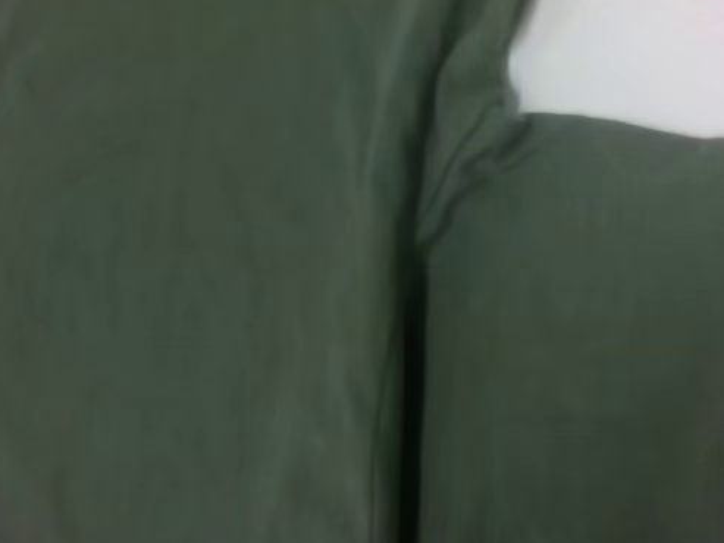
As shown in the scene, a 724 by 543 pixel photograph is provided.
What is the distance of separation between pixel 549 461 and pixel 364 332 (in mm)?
59

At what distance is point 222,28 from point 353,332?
120 mm

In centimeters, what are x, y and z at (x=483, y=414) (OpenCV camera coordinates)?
(3.0, 3.5, 22.1)

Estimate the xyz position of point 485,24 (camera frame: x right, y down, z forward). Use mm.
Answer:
(33, -66, 242)

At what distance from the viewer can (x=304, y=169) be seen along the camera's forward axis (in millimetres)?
265

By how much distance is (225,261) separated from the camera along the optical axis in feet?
0.898

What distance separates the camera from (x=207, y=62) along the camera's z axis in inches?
11.68

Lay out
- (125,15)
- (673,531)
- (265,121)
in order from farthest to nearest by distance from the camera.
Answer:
(125,15)
(265,121)
(673,531)

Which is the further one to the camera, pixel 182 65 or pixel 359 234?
pixel 182 65

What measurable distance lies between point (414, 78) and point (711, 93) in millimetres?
76

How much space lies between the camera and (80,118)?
1.059 feet

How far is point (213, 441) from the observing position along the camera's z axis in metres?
0.260

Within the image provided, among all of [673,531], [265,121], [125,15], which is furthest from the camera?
[125,15]

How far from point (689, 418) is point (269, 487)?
0.368 ft

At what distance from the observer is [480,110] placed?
23.6cm

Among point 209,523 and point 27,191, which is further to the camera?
point 27,191

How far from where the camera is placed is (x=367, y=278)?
0.242 m

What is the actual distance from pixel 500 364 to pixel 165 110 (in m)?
0.151

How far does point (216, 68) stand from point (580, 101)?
0.408 ft

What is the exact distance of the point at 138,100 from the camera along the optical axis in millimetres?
309

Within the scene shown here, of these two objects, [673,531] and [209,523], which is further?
[209,523]

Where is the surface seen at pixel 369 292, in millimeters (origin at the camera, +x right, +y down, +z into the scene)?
(2, 6, 241)

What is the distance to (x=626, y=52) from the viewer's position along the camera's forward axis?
226mm
